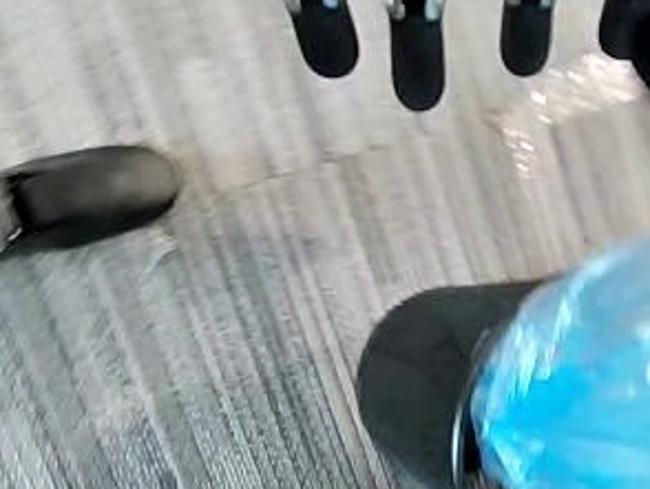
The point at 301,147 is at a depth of 59 centimetres.
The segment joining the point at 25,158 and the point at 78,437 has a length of 21 centimetres.
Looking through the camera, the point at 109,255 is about 55 centimetres away.
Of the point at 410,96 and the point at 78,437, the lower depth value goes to the point at 410,96.
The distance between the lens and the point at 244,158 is 58 centimetres.
